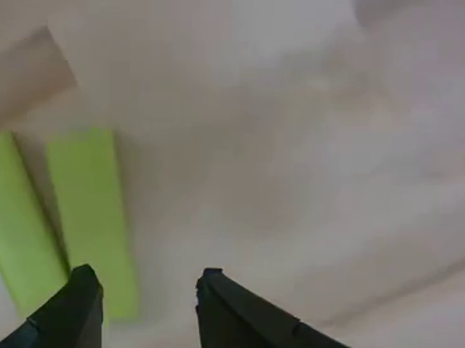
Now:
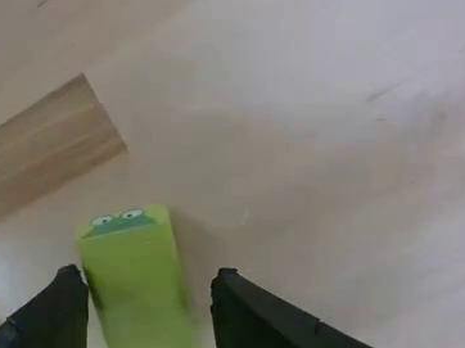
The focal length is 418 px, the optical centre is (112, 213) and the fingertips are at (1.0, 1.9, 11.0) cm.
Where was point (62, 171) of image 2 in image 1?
[32, 97]
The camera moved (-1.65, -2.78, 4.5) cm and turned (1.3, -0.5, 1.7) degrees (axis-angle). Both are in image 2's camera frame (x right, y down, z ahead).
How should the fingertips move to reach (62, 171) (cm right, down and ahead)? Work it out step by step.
Match in image 1: (32, 97)
Lens distortion: small
With the camera's turn undone = (32, 97) rotated by (-1.3, 0.5, -1.7) degrees = (33, 110)
Parallax in y = 110 − 171 = -61 px
Pixels from centre = 110 − 213 = -103 px
Depth = (focal length × move down − pixels from centre × move ahead) / parallax = (418 × (-2.78) − (-103) × 4.5) / (-61) = (-1162.04 − (-463.5)) / (-61) = -698.54 / (-61) = 11.5 cm
Right of the camera = (x − centre x) × depth / focal length = (62 − 112) × 11.5 / 418 = -1.4 cm
Down from the camera = (y − centre y) × depth / focal length = (171 − 213) × 11.5 / 418 = -1.2 cm
Offset = (right, down, depth) − fingertips = (-1.4, -1.2, 11.5) − (1.0, 1.9, 11.0) = (-2.4, -3.1, 0.5) cm
If I closed now, would that point be between the fingertips? no
